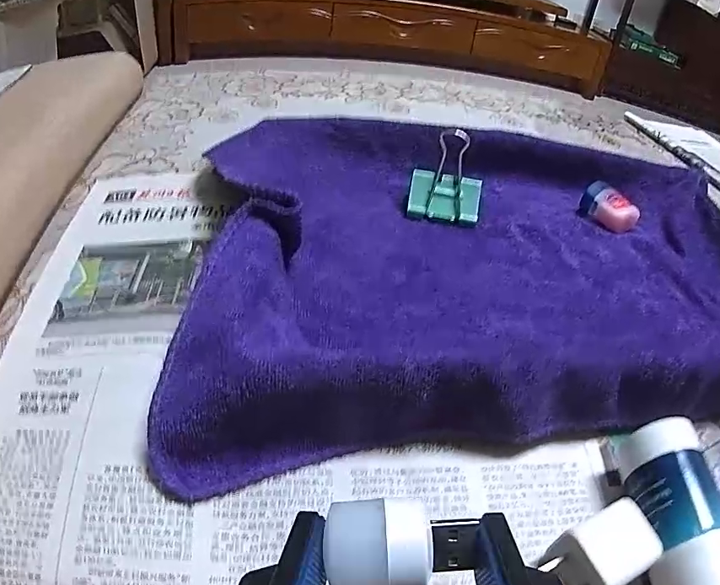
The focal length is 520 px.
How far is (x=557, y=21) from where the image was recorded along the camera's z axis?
1976mm

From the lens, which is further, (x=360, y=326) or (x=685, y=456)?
(x=360, y=326)

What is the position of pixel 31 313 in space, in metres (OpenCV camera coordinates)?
(-0.166, 0.002, 0.225)

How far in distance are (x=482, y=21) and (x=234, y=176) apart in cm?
200.1

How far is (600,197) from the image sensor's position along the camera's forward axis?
0.32 metres

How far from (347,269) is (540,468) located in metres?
0.13

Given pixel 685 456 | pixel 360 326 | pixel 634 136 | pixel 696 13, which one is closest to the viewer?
pixel 685 456

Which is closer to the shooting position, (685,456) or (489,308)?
(685,456)

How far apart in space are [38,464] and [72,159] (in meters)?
0.24

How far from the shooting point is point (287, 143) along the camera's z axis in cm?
31.0

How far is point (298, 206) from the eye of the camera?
0.23m

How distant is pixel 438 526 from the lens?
10.4 cm

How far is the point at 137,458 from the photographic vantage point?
173mm

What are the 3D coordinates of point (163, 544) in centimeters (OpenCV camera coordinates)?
(-6.8, 8.1, 14.9)

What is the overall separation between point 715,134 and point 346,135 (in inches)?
111.62

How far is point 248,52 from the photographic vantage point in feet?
6.23

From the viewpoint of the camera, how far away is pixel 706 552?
126 mm

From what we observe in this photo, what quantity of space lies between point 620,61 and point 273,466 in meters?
2.50

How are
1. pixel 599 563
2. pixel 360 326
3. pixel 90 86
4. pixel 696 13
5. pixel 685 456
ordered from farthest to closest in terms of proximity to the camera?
pixel 696 13 > pixel 90 86 > pixel 360 326 > pixel 685 456 > pixel 599 563

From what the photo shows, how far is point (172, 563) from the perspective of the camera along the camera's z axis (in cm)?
14.5

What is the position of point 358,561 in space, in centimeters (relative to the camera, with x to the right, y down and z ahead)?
(-0.1, 5.5, 9.6)

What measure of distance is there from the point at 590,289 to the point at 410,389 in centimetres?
15.0

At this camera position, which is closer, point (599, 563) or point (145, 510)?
point (599, 563)
